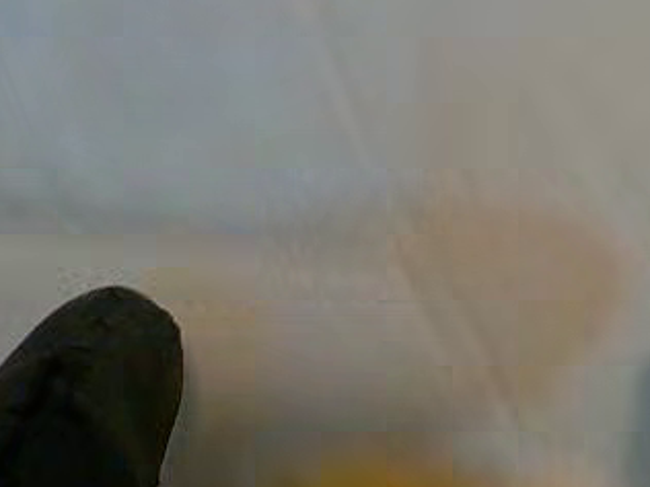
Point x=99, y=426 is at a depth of eight centimetres.
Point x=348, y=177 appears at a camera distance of twelve centimetres.
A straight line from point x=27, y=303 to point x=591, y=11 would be ten centimetres long.
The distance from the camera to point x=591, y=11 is thirteen centimetres.
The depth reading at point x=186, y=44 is twelve centimetres.
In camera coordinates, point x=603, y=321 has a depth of twelve centimetres.
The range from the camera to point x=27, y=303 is twelve centimetres.
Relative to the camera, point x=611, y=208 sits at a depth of thirteen centimetres.
